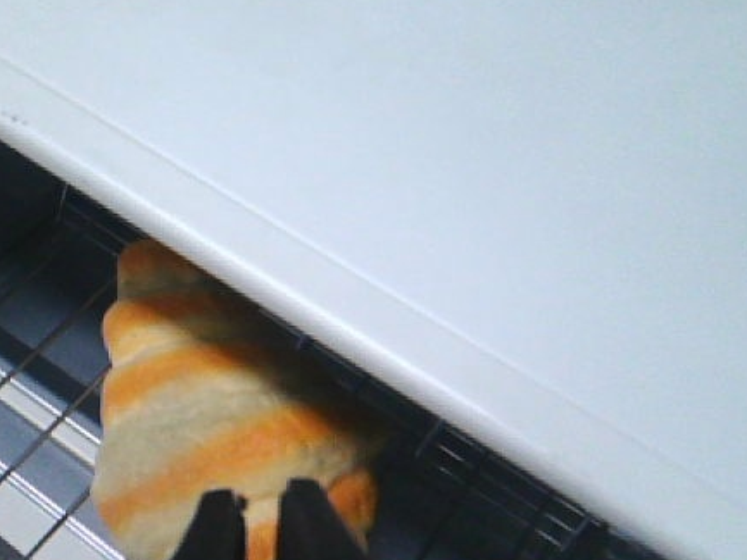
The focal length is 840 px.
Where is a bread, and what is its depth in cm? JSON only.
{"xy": [211, 398], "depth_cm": 22.8}
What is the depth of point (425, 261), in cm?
15.7
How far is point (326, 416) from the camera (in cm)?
22.9
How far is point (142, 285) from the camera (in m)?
0.259
